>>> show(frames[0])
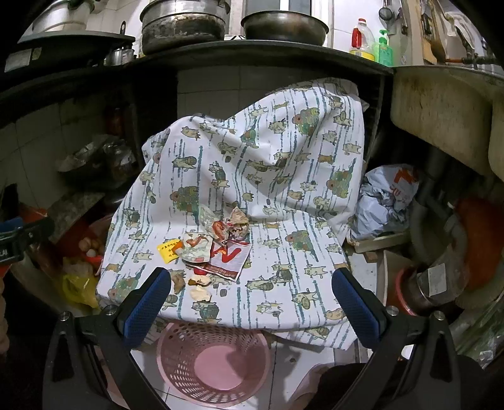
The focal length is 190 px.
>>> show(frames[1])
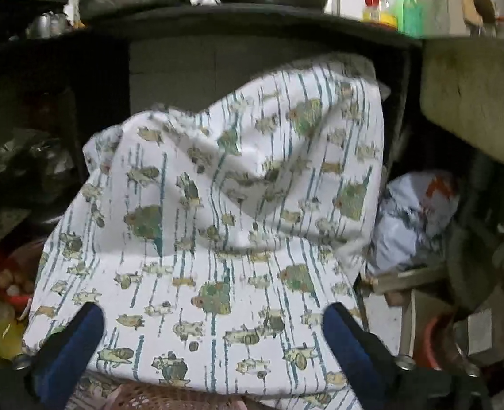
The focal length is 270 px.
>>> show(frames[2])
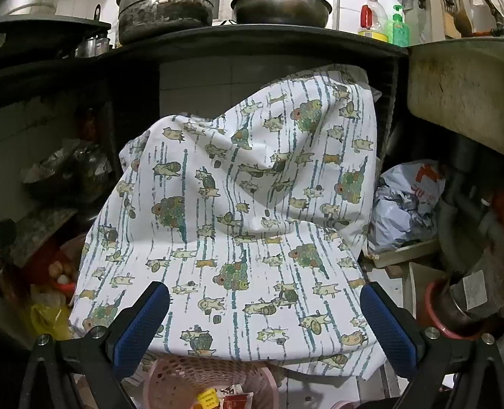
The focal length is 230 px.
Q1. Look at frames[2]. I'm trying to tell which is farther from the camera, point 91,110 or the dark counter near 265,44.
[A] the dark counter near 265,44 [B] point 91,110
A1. [B] point 91,110

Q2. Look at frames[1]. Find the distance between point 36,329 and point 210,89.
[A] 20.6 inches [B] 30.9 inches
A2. [B] 30.9 inches

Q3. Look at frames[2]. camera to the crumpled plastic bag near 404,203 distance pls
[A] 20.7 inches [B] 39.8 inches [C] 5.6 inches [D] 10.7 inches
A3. [A] 20.7 inches

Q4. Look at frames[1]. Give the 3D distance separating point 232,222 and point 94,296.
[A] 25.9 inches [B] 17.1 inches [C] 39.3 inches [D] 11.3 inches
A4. [D] 11.3 inches

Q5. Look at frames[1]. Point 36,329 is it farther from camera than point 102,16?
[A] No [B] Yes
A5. [A] No

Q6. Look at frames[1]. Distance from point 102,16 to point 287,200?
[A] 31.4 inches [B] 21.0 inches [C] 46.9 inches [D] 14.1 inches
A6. [B] 21.0 inches

